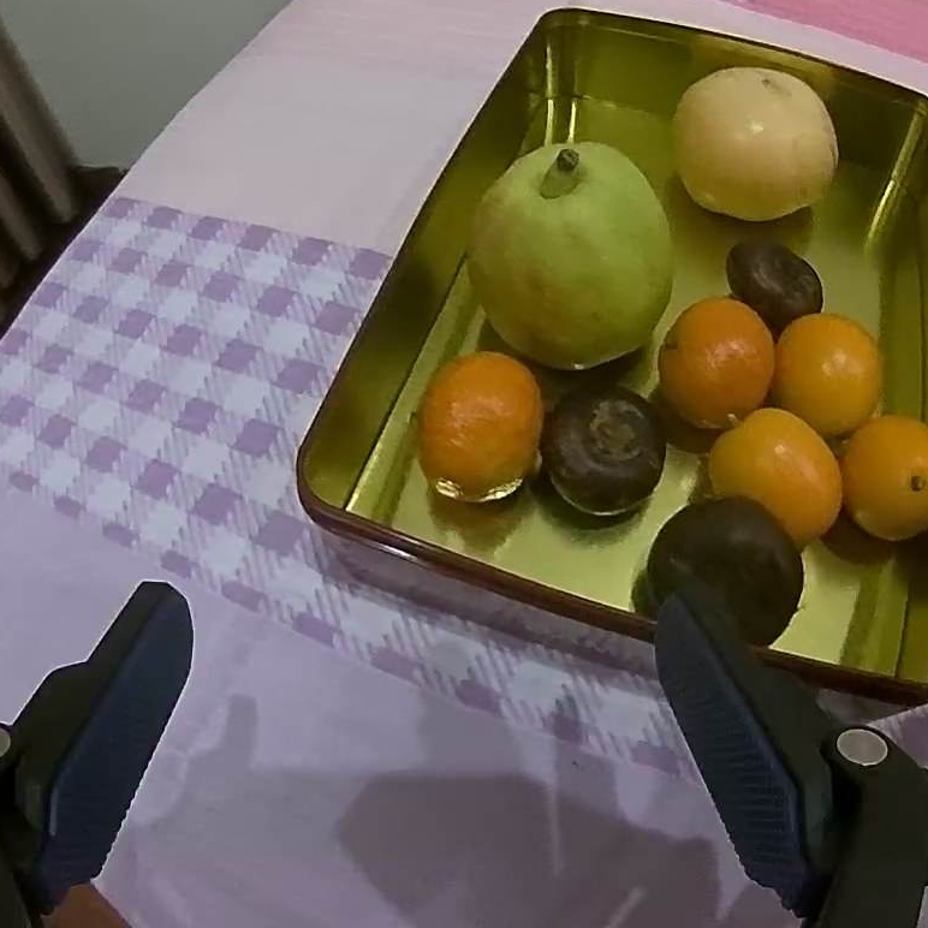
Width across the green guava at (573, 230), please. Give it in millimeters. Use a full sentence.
The green guava at (573, 230) has a width of 60 mm.
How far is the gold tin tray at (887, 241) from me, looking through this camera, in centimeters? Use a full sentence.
From the viewpoint of this photo, the gold tin tray at (887, 241) is 25.3 cm away.
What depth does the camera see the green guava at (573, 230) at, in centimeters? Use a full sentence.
The camera sees the green guava at (573, 230) at a depth of 19.3 cm.
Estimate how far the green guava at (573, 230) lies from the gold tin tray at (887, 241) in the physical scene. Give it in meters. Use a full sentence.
The green guava at (573, 230) lies at a distance from the gold tin tray at (887, 241) of about 0.161 m.
